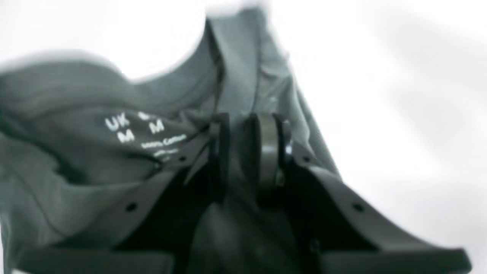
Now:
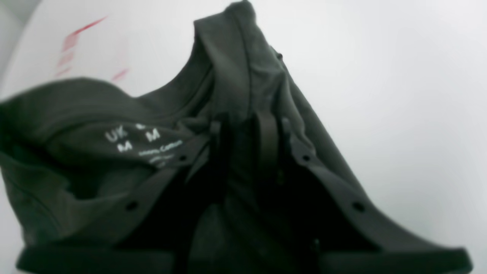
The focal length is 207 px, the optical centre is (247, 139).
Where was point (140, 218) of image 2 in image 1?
on the gripper
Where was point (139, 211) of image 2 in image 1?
on the gripper
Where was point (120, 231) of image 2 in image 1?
on the gripper
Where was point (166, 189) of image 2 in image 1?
on the gripper
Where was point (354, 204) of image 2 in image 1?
on the gripper
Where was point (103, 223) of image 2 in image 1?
on the gripper
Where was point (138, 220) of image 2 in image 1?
on the gripper
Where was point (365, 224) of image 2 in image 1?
on the gripper
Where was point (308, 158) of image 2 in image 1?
on the gripper
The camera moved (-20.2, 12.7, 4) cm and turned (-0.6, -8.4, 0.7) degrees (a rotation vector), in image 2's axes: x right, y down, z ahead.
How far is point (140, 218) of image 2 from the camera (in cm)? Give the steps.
In image 1: it moves with the camera, so can't triangulate
Estimated depth ≈ 5.6 cm
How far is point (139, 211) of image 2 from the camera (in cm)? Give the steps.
In image 1: it moves with the camera, so can't triangulate
Estimated depth ≈ 5.8 cm
